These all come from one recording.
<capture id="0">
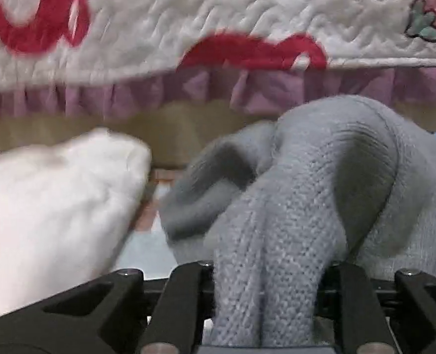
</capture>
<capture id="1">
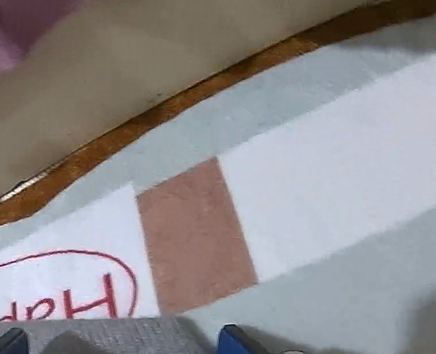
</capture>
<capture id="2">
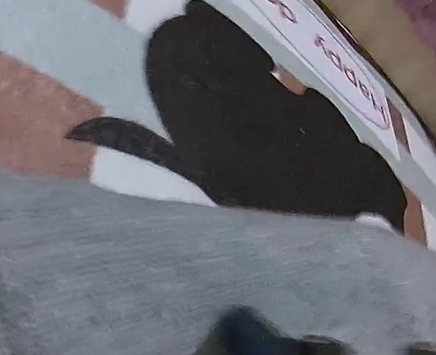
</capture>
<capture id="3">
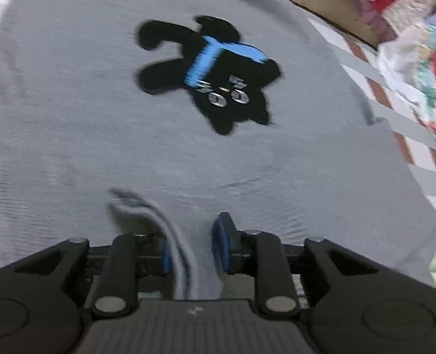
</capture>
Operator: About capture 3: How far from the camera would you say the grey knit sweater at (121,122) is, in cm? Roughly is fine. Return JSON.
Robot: {"estimate_cm": 23}
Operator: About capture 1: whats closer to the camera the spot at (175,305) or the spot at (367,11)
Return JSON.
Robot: {"estimate": "spot at (175,305)"}
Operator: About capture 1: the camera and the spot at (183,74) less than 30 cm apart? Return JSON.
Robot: {"estimate": true}
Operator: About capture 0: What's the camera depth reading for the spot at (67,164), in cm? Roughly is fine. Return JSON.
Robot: {"estimate_cm": 38}
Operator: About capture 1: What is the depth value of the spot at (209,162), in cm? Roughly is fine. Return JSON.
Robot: {"estimate_cm": 21}
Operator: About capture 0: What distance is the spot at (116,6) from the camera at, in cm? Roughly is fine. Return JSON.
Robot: {"estimate_cm": 37}
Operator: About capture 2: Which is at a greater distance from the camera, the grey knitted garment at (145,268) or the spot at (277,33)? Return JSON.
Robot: {"estimate": "spot at (277,33)"}
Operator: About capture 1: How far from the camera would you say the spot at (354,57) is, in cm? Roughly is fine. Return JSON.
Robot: {"estimate_cm": 20}
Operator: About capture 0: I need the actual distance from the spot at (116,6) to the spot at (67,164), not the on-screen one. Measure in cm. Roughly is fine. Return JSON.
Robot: {"estimate_cm": 18}
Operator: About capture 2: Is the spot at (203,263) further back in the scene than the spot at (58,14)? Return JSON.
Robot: {"estimate": false}
